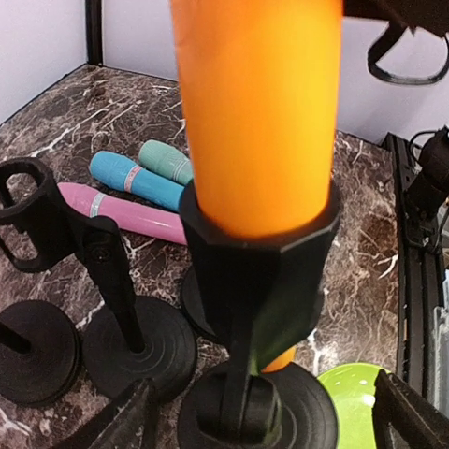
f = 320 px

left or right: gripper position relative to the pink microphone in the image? Right
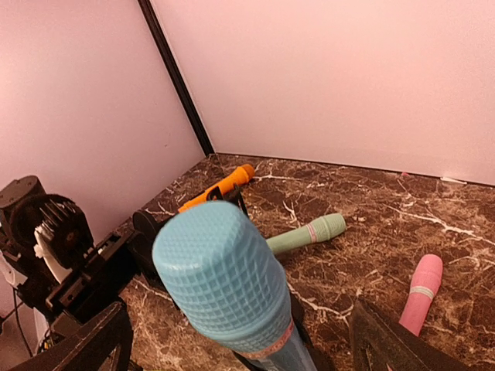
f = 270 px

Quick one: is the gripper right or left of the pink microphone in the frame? Left
